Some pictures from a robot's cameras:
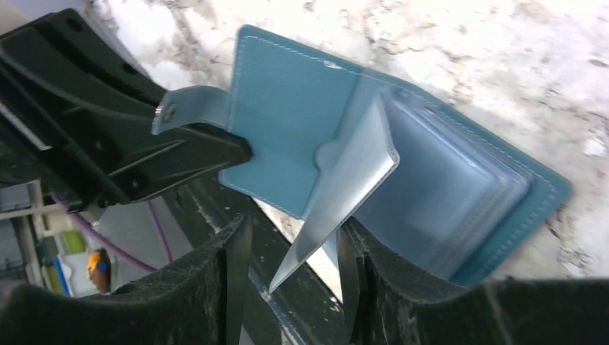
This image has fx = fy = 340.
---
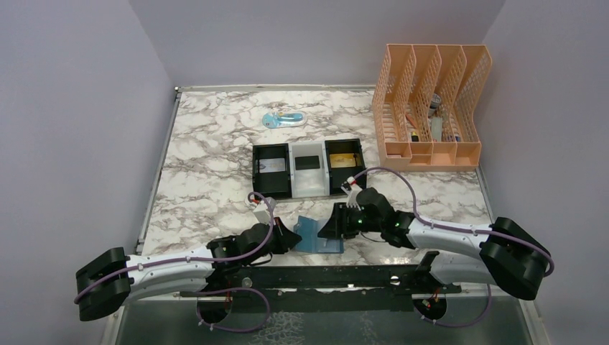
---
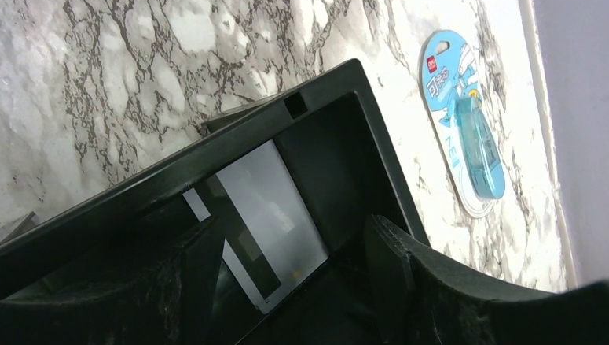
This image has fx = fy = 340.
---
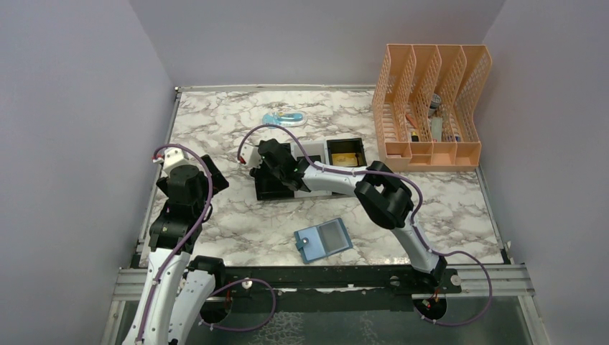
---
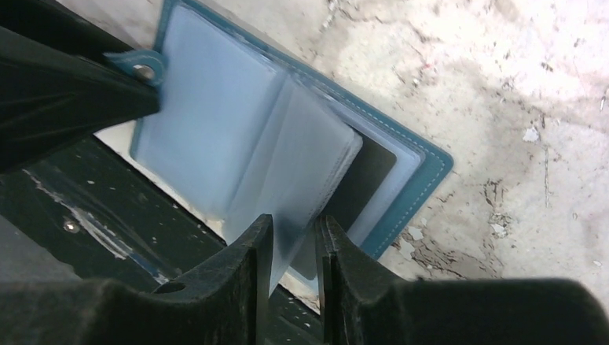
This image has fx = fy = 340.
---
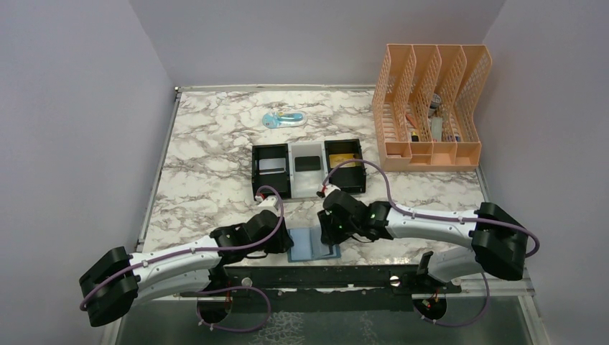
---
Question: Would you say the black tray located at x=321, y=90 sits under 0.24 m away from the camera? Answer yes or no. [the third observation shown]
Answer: yes

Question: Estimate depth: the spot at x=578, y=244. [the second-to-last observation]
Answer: I'd say 0.15 m.

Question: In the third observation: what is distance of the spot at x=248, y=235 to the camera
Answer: 0.18 m.

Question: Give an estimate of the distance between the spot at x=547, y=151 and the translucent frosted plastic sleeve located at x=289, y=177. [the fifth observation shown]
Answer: Approximately 0.11 m.

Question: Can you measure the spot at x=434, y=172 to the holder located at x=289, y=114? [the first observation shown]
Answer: Roughly 0.08 m.

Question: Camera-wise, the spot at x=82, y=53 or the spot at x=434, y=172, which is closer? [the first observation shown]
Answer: The spot at x=434, y=172 is the nearer one.

